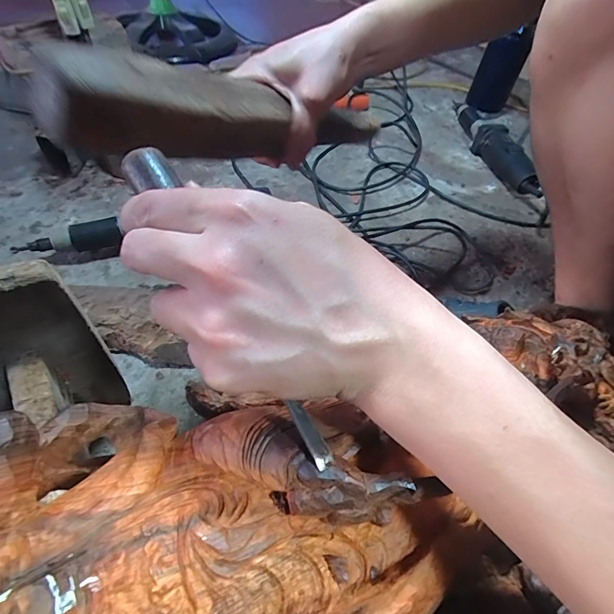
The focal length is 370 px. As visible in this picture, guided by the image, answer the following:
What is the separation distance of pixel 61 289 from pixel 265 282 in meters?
0.231

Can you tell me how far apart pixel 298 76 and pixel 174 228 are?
21.7cm

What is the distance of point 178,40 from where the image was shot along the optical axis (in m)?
1.225

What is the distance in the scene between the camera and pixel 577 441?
0.412ft

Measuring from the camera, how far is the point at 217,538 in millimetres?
145

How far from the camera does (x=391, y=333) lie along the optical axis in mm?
142

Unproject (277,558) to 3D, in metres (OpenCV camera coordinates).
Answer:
(-0.012, 0.100, 0.149)

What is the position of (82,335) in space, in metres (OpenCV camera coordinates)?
(-0.198, 0.025, 0.328)

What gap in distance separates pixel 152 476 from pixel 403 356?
0.415 feet

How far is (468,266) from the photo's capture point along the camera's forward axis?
641 mm

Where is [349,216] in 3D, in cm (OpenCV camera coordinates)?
(7.8, -16.7, 68.7)

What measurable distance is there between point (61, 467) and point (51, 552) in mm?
58

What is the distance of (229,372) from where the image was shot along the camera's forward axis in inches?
5.18

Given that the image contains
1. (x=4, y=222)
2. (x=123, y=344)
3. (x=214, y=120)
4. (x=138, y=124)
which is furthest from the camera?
(x=4, y=222)

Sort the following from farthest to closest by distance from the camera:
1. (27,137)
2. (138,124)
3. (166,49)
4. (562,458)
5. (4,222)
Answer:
(166,49)
(27,137)
(4,222)
(138,124)
(562,458)

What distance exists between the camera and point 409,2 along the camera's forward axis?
321mm

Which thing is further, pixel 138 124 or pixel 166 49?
pixel 166 49

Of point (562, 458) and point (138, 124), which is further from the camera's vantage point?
point (138, 124)

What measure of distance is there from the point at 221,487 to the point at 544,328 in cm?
27.8

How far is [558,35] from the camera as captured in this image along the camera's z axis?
25.6 centimetres

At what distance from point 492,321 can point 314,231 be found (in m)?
0.263

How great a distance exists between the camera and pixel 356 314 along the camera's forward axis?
141mm

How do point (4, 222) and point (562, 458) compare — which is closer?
point (562, 458)
